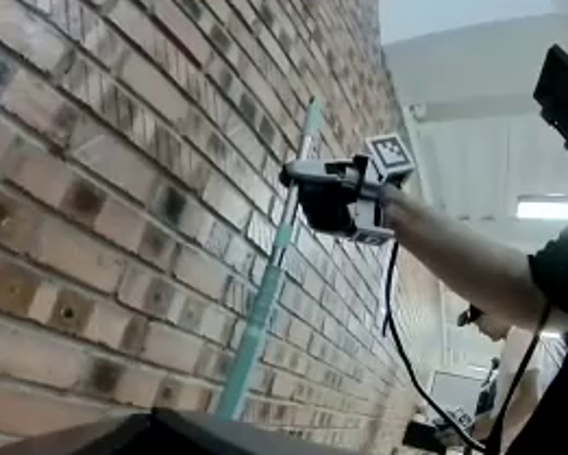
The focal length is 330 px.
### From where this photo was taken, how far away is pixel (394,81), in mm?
~1693 mm.

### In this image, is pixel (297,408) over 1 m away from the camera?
No.

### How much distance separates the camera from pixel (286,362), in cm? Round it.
~71 cm.

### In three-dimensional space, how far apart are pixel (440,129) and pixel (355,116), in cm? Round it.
~138 cm.

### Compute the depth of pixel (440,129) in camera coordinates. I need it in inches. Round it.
~86 in.

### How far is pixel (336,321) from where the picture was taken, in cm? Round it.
~96 cm.

